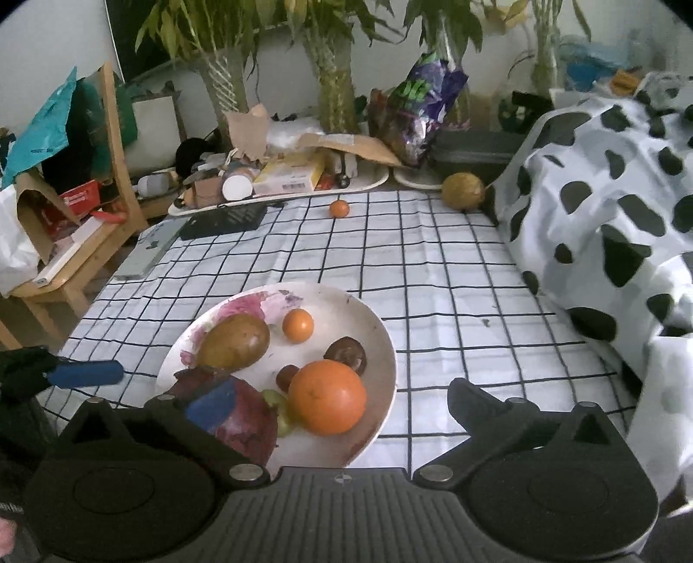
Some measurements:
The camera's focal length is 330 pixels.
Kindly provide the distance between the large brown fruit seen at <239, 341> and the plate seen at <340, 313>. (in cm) About 9.2cm
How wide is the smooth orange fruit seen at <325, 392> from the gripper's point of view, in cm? About 5.0cm
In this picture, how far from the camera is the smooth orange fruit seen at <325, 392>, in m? About 0.194m
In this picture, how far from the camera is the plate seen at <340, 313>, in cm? About 28.9cm
